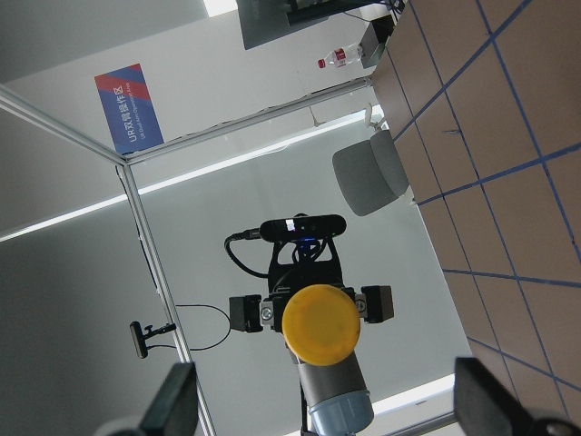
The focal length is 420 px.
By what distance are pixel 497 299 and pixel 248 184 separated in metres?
1.589

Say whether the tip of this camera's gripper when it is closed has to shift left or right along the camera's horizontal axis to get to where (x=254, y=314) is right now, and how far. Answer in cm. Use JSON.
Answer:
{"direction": "left", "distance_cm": 4.1}

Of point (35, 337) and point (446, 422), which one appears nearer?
point (446, 422)

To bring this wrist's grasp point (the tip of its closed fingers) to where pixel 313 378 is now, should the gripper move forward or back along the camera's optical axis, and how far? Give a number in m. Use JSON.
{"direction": "forward", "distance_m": 0.335}

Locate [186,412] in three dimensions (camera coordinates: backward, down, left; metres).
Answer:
(-0.130, 0.060, 0.033)

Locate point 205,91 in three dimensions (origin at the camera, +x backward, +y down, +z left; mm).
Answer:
(-2643, -793, 543)

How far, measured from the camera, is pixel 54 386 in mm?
2447

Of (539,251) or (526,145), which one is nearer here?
(526,145)

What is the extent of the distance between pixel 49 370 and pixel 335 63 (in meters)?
2.327

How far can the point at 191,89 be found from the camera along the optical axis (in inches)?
104.06

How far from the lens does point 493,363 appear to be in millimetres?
1290

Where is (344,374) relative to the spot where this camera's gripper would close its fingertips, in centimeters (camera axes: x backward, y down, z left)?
(-33.0, 12.4, -4.9)

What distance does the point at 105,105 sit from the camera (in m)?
2.638

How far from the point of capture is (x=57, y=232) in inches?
97.65

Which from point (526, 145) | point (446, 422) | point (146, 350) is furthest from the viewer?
point (446, 422)

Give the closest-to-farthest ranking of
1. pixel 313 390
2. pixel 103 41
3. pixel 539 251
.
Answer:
pixel 313 390
pixel 539 251
pixel 103 41

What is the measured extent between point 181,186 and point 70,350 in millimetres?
1153

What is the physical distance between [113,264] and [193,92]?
115.8 cm

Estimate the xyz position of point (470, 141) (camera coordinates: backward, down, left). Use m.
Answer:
(-0.973, -0.177, -0.411)

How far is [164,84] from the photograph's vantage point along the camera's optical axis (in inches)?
104.12

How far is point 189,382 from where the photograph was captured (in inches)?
5.29

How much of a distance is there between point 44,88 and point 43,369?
170.7 cm

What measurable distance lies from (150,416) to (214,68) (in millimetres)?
2760

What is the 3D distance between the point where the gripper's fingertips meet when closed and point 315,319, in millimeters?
57

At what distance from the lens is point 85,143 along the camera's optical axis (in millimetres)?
1206

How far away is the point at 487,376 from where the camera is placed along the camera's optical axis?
0.129 m

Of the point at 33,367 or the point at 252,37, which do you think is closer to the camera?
the point at 252,37
